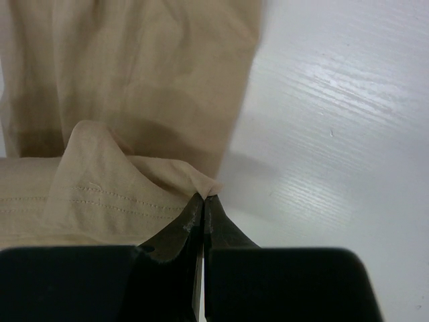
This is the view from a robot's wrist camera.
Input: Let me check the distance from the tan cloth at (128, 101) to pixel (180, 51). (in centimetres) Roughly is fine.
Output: 5 cm
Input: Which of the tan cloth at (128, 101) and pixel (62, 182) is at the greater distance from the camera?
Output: the tan cloth at (128, 101)
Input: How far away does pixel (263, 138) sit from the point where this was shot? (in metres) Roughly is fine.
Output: 0.21 m
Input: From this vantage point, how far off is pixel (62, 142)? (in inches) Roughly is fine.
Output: 9 in
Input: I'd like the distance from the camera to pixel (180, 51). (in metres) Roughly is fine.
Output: 0.19 m
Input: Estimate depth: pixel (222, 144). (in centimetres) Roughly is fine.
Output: 21 cm
